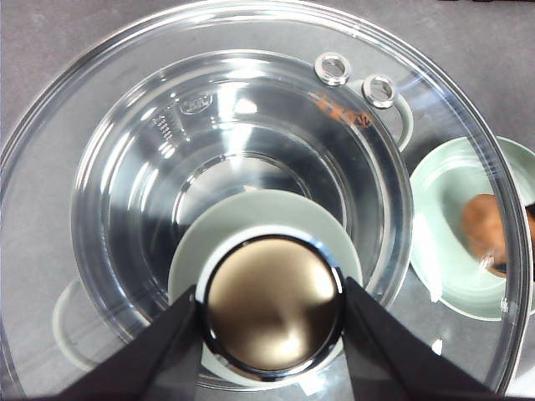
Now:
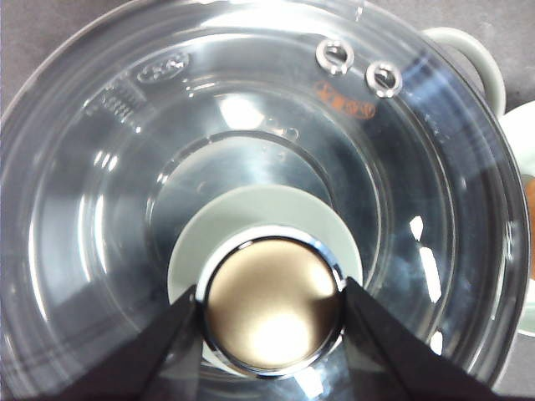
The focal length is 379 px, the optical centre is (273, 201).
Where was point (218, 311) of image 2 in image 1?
moved
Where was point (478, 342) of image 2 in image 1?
[403, 272]
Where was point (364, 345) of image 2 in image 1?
on the gripper
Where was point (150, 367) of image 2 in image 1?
on the gripper
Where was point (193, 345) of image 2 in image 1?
on the gripper
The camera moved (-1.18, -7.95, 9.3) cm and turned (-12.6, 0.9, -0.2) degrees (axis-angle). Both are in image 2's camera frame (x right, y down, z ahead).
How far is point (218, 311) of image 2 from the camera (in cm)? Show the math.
Same point in image 1: it moved, so can't triangulate
Depth ≈ 11.3 cm
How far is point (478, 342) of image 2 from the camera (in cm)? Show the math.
Same point in image 1: (403, 272)
Lens distortion: small
With the camera's turn undone = (403, 272) rotated by (12.6, -0.9, 0.2) degrees = (394, 188)
Shift in y = 188 - 342 = -154 px
Pixels from centre = 188 - 201 = -13 px
Depth = (focal length · move down - pixels from centre · move ahead) / shift = (379 · (-7.95) - (-13) · 9.3) / (-154) = (-3013.05 - (-120.9)) / (-154) = -2892.15 / (-154) = 18.8 cm
